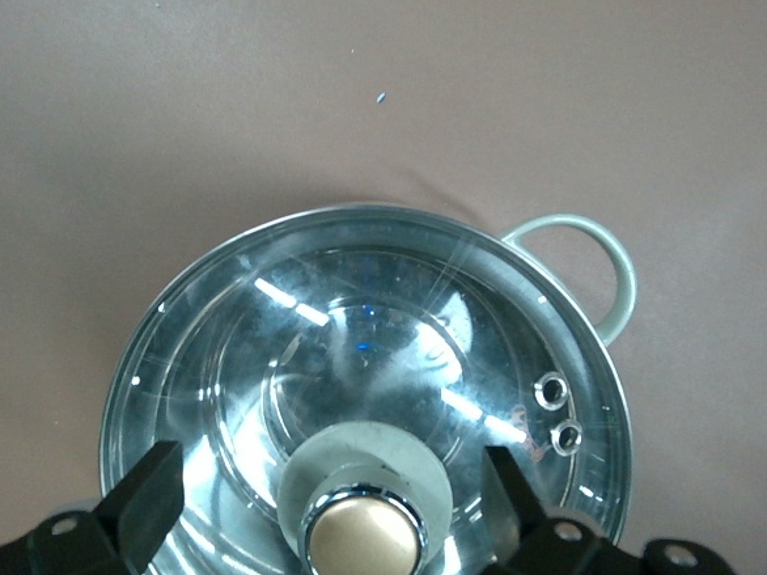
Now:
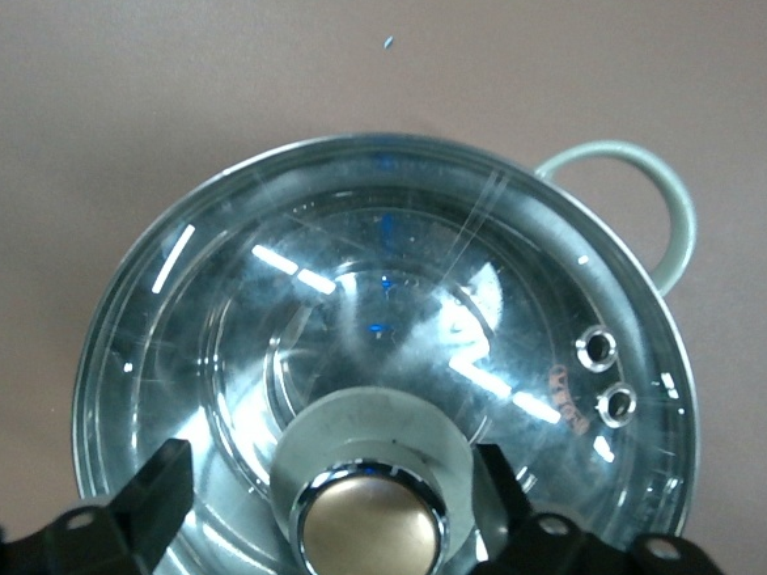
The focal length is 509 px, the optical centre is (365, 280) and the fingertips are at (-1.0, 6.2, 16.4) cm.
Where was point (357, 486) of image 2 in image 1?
[355, 505]
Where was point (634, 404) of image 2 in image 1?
[580, 437]
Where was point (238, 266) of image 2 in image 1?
[243, 297]
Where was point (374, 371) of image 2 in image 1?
[362, 395]
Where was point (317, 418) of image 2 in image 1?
[319, 446]
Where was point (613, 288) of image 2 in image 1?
[567, 338]
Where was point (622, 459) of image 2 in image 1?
[570, 484]
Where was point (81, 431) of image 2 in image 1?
[107, 450]
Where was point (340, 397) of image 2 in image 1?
[339, 429]
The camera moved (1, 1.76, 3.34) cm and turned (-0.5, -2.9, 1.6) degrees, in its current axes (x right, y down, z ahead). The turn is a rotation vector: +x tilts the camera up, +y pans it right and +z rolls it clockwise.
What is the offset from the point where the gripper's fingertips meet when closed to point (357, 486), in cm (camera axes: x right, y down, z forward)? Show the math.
In image 1: (355, 505)
Lens distortion: small
Without the rotation = (355, 505) rotated by (0.5, 2.9, -1.6) degrees = (387, 500)
Shift in x = 387 - 357 = 30 px
Pixels from centre = 387 - 365 = 22 px
Depth = (focal length * move right - pixels from centre * move ahead) / shift = (509 * 1 - 22 * 3.34) / 30 = (509 - 73.48) / 30 = 435.52 / 30 = 14.5 cm
Right of the camera = (x - centre x) * depth / focal length = (357 - 365) * 14.5 / 509 = -0.2 cm
Down from the camera = (y - centre y) * depth / focal length = (486 - 280) * 14.5 / 509 = 5.9 cm
From the fingertips = (right, down, depth) - fingertips = (-0.2, 5.9, 14.5) - (-1.0, 6.2, 16.4) = (0.8, -0.3, -1.9) cm
Would the fingertips close on that exact spot? yes
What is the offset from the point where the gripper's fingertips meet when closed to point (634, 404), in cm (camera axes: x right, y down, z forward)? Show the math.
In image 1: (580, 437)
Lens distortion: small, but there's too little parallax to triangulate reliably
Depth by eye ≈ 19.1 cm
Right of the camera = (x - centre x) * depth / focal length = (634 - 365) * 19.1 / 509 = 10.1 cm
Down from the camera = (y - centre y) * depth / focal length = (404 - 280) * 19.1 / 509 = 4.7 cm
From the fingertips = (right, down, depth) - fingertips = (10.1, 4.7, 19.1) - (-1.0, 6.2, 16.4) = (11.1, -1.5, 2.7) cm
Would the fingertips close on that exact spot? no
